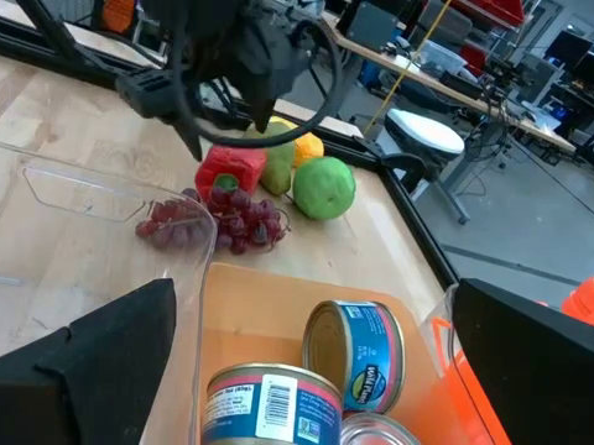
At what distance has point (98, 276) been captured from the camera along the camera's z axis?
0.31m

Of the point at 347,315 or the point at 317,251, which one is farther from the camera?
the point at 317,251

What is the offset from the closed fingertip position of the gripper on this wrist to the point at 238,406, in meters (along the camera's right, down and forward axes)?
(-0.035, 0.077, 0.097)

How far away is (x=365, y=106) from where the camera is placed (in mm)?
3496

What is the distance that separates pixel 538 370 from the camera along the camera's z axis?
0.08 m

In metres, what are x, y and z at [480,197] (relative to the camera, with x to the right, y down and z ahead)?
(1.565, -0.216, 3.505)

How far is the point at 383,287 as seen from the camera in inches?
18.38

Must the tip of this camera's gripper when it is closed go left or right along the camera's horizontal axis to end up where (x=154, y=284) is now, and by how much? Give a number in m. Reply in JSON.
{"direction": "left", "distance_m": 0.040}

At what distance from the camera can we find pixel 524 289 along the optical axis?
2629 mm

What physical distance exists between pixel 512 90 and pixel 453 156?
1578mm

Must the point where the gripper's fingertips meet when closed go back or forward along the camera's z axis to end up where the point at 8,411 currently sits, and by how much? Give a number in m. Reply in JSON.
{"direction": "back", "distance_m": 0.062}

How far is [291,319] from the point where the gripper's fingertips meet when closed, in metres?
0.24

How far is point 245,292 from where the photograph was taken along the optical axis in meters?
0.31

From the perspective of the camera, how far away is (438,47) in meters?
2.32

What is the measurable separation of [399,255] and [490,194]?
3.52 metres

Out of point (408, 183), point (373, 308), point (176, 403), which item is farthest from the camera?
point (408, 183)

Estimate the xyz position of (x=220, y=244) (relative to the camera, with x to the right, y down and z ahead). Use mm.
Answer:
(-72, 21, 376)

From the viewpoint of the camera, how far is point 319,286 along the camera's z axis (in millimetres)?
320

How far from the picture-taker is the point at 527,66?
10.881 ft

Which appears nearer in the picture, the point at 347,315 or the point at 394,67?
the point at 347,315

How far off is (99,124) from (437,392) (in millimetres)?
443

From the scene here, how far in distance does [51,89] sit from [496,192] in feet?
13.04

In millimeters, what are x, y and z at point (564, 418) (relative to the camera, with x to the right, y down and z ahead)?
(47, 34, 72)

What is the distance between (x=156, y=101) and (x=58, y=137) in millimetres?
190

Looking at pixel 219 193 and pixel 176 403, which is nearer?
pixel 176 403

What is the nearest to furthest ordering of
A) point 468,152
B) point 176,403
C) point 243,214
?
point 176,403
point 243,214
point 468,152

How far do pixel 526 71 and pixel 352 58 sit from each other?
68.76 inches
